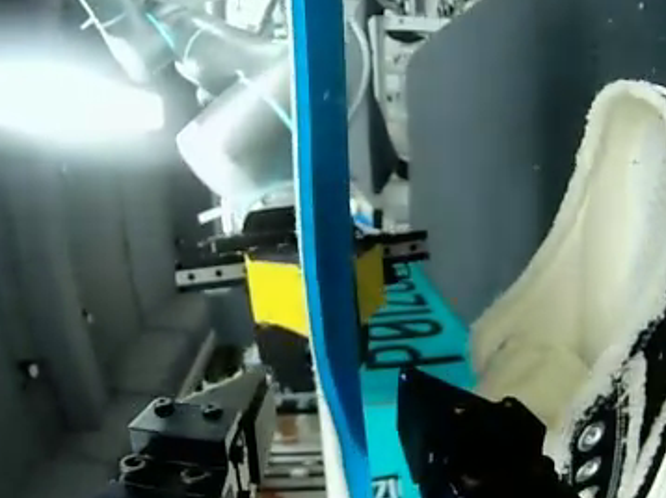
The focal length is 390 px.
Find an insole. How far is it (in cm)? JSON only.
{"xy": [319, 242], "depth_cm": 7.5}
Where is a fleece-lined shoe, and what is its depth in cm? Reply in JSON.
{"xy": [639, 316], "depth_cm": 9.1}
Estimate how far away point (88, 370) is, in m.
2.876
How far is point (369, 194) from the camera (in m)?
1.408
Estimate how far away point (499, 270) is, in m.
0.355
